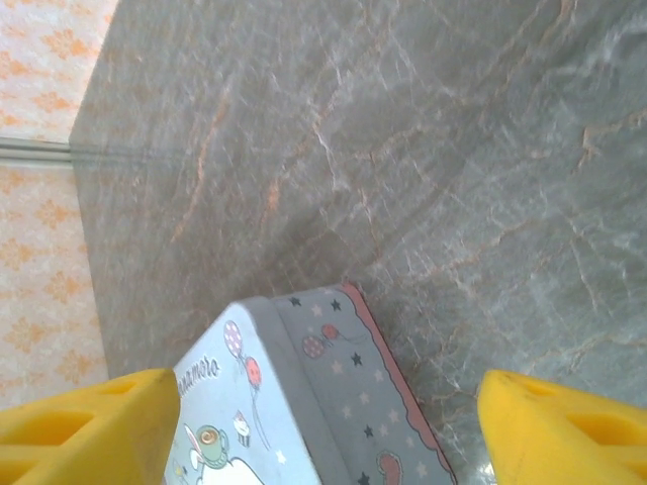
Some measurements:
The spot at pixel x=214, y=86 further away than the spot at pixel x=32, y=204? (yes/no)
No

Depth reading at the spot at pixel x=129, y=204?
50.4 cm

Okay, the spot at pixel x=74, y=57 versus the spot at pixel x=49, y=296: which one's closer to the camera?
The spot at pixel x=74, y=57

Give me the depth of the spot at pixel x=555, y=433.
6.4 cm

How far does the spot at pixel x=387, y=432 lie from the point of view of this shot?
18.3 cm

